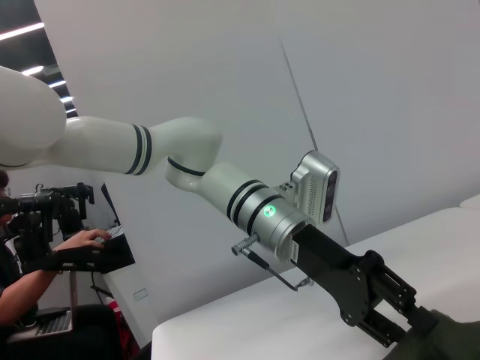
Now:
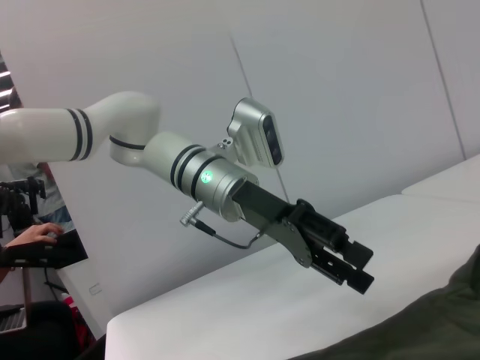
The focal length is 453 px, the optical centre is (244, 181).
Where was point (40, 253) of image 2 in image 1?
[88, 258]
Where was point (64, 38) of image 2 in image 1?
[118, 47]
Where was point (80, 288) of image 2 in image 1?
[125, 293]
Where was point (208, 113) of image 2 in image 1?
[256, 121]
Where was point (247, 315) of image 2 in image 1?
[296, 330]
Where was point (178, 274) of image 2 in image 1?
[223, 284]
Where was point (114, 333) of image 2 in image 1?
[159, 341]
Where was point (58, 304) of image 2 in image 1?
[103, 308]
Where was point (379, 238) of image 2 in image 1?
[437, 254]
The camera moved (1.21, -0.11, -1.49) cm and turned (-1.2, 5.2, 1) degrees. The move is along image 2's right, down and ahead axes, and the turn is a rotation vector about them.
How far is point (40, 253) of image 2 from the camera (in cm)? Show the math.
Match in image 1: (88, 258)
Lens distortion: small
Corrected for the turn = (88, 258) rotated by (1.2, -5.2, -1) degrees = (42, 254)
Shift in x = 42 - 40 = 2 px, too small to triangulate
Depth by eye ~ 170.1 cm
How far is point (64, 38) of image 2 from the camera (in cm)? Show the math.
Match in image 1: (118, 47)
Lens distortion: small
Corrected for the turn = (118, 47) rotated by (1.2, -5.2, -1) degrees = (69, 35)
Shift in x = 69 - 64 = 5 px, too small to triangulate
Depth by eye ~ 81.0 cm
